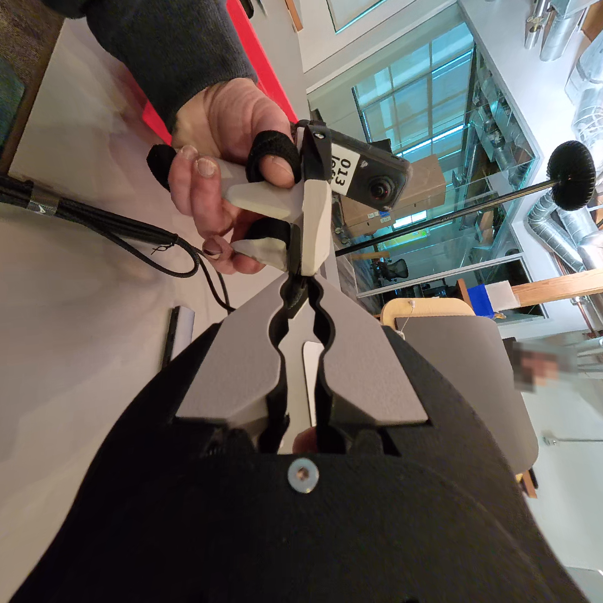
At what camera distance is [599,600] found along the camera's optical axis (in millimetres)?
3571

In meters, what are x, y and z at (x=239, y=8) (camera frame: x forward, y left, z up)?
(0.324, 0.079, 0.375)

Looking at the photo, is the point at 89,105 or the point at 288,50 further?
the point at 288,50

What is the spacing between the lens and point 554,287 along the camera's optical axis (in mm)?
2281

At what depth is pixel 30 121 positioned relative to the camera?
0.589 feet

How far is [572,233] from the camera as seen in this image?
2869 mm

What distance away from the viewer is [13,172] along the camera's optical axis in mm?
164

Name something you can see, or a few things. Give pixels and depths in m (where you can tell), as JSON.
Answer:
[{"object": "usb-c cable", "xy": [295, 295]}, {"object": "hub", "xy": [182, 326], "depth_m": 0.243}]

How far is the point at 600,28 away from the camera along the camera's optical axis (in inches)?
102.28

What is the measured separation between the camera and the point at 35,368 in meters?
0.153

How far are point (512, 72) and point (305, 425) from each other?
458.3 centimetres

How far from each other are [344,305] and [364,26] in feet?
19.060

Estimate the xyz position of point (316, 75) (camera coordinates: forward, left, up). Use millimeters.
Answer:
(4299, -254, 3840)

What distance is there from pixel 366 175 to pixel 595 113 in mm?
3677

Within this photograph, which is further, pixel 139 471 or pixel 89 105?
pixel 89 105

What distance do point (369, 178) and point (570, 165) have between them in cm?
208.2

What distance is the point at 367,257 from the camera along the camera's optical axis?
14.972 feet

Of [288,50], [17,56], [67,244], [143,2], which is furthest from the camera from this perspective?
[288,50]
